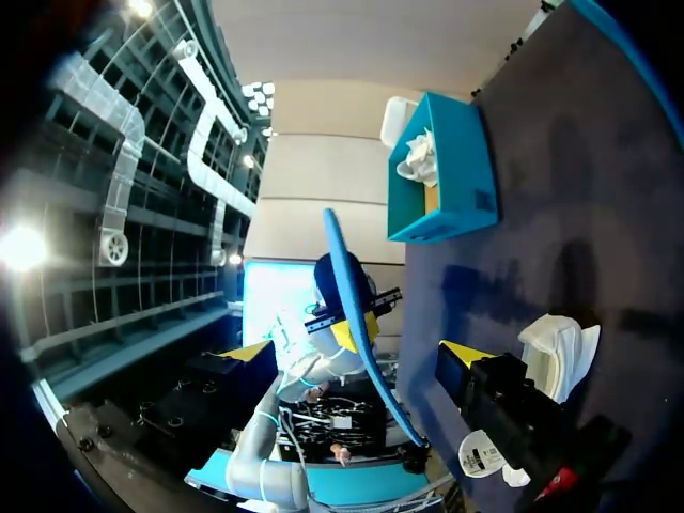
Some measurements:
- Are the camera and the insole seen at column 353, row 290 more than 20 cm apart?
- No.
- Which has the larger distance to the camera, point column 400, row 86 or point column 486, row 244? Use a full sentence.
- Comparing how far point column 400, row 86 and point column 486, row 244 are from the camera, the farther is point column 400, row 86.
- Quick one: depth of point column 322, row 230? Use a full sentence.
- Relative to the camera, point column 322, row 230 sits at a depth of 207 cm.
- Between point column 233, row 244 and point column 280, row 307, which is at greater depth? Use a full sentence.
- Measured from the camera, the farther of point column 233, row 244 and point column 280, row 307 is point column 233, row 244.
